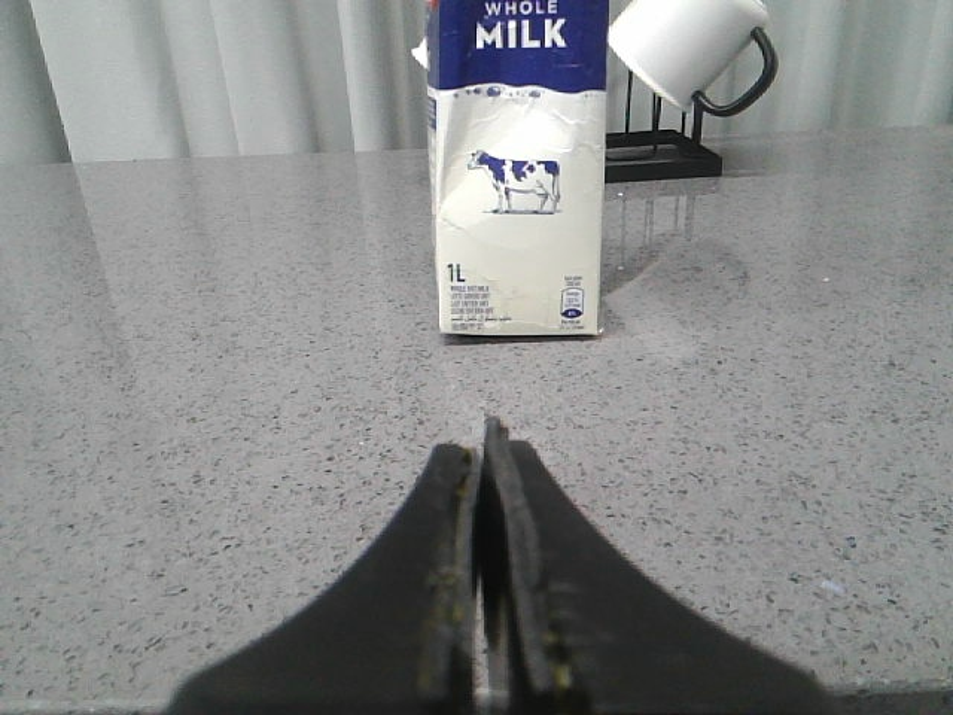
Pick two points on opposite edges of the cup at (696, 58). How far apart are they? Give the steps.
Physical span: about 11.0 cm
Opposite edges: (620, 58), (776, 58)
Span in pixels = 776 - 620 = 156 px
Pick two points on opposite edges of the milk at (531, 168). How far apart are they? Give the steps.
Physical span: about 7.2 cm
Opposite edges: (431, 168), (603, 168)
Span in pixels = 603 - 431 = 172 px
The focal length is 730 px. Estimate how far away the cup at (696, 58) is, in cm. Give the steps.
Depth = focal length * physical span / span in pixels = 730 * 11.0 / 156 = 51.5 cm
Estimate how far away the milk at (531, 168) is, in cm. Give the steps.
Depth = focal length * physical span / span in pixels = 730 * 7.2 / 172 = 30.6 cm
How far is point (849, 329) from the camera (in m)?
0.335
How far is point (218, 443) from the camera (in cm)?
27.8
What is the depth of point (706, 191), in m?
0.555
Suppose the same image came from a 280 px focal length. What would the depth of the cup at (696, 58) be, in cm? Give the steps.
Depth = focal length * physical span / span in pixels = 280 * 11.0 / 156 = 19.7 cm
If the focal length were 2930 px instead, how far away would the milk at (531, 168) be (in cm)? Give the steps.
Depth = focal length * physical span / span in pixels = 2930 * 7.2 / 172 = 122.7 cm
